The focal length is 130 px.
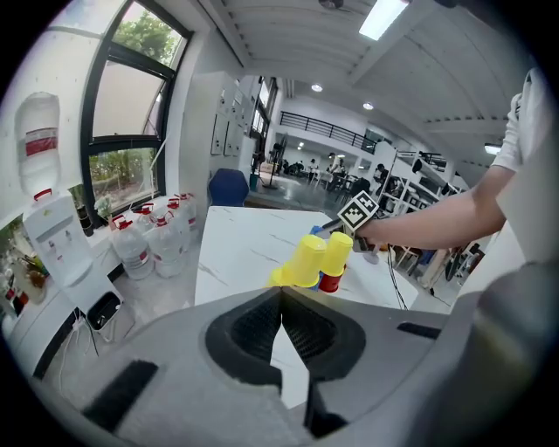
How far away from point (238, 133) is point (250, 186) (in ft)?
5.004

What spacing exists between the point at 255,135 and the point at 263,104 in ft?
6.931

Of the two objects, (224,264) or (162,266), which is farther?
(162,266)

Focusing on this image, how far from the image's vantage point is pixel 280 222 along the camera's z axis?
2.023ft

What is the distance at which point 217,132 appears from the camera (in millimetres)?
1182

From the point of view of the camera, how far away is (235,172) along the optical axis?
1418mm

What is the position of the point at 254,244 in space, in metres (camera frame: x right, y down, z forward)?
(-0.082, 0.074, 0.425)

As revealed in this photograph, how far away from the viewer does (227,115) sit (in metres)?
1.219

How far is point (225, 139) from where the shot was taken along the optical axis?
138.0 cm

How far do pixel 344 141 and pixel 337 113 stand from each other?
1.162 m

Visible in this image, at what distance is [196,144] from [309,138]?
4.715 m

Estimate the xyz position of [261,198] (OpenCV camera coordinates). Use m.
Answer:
(-0.363, -0.489, 2.645)

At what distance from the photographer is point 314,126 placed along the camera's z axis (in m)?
4.364

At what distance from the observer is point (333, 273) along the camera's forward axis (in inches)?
10.38

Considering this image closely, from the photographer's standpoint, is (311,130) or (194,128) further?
(311,130)

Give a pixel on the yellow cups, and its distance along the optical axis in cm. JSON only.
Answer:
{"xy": [308, 259], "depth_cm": 20.6}

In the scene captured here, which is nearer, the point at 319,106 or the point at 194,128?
the point at 194,128

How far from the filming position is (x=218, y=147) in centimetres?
130.3
